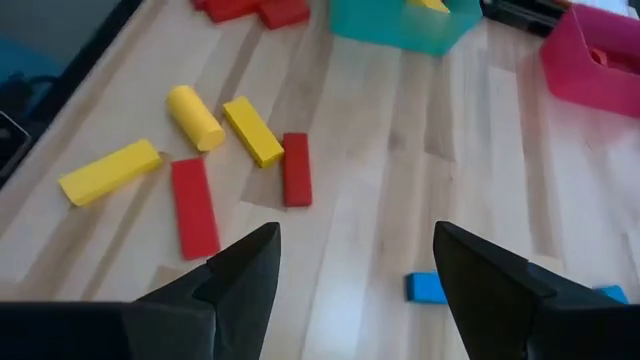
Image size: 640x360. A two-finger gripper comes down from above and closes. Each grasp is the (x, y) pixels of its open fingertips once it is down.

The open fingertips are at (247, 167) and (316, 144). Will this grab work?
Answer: Yes

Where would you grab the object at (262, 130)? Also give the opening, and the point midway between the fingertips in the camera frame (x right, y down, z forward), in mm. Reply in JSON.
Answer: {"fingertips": [[246, 166], [311, 133]], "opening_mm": 78, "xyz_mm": [-45, -33, 329]}

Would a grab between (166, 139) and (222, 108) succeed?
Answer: Yes

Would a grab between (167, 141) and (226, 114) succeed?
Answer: Yes

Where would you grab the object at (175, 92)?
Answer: [[171, 135], [218, 112]]

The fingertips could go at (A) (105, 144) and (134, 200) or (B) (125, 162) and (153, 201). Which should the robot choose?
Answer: A

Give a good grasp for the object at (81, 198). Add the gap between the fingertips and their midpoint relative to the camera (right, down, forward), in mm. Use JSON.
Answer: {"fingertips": [[102, 154], [129, 193]], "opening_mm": 47, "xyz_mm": [-184, -7, 284]}

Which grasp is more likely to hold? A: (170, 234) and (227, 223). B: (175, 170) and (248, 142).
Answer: A

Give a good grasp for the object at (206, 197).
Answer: [[165, 215], [225, 202]]

